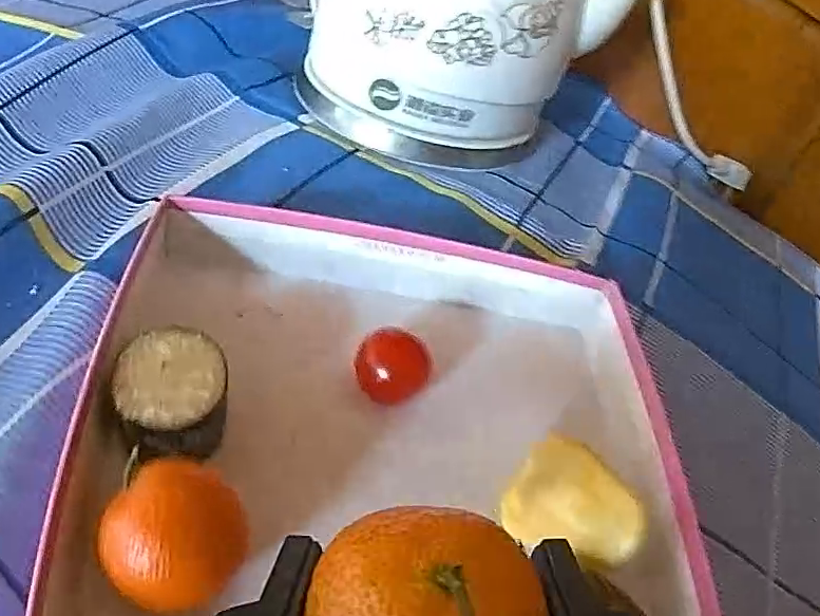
Were the red tomato near 389,365 swapped with the small yellow fruit near 560,493, would the red tomato near 389,365 move toward the right side of the frame?
=> yes
For someone standing opposite the camera and facing it, is the small yellow fruit near 560,493 to their left or right of the red tomato near 389,365?
=> left
Treated as a south-up map, would the small yellow fruit near 560,493 lie to the north of the red tomato near 389,365?
=> yes
